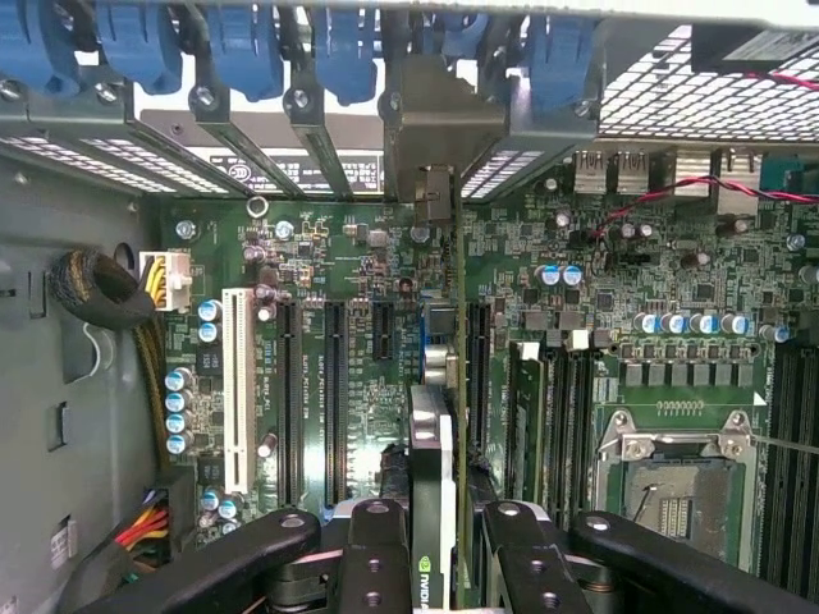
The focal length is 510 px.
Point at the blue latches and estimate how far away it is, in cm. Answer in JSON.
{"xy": [243, 51], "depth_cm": 9.3}
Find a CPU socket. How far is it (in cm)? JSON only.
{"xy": [671, 481], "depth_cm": 23.0}
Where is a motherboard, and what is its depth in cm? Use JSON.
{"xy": [360, 256], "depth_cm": 21.9}
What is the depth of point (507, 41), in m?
0.106
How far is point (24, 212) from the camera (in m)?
0.144
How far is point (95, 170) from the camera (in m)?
0.158
